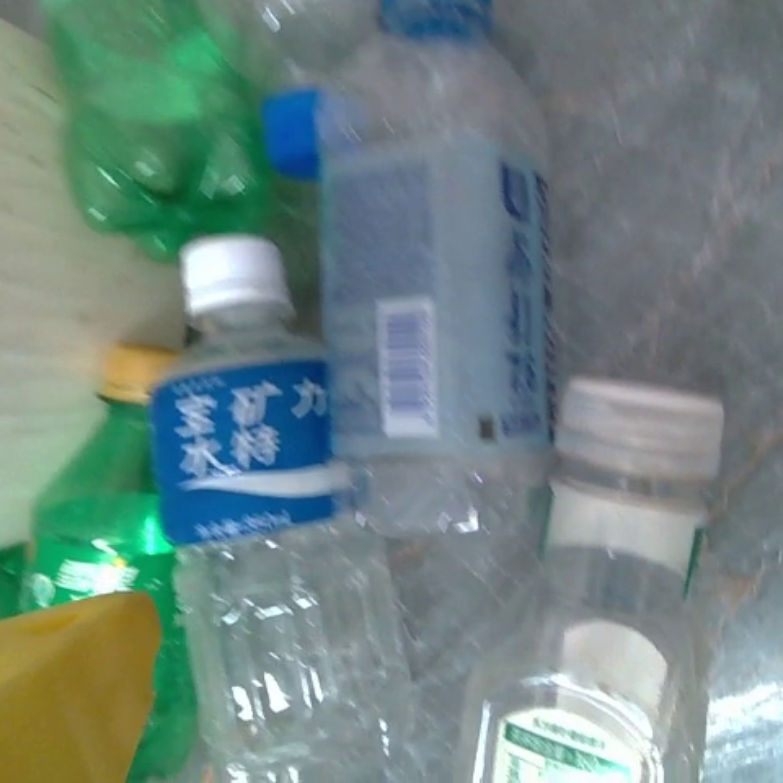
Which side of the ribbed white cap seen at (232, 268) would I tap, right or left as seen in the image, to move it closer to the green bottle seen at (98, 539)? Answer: right
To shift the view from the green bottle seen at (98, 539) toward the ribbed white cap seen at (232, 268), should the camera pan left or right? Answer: right
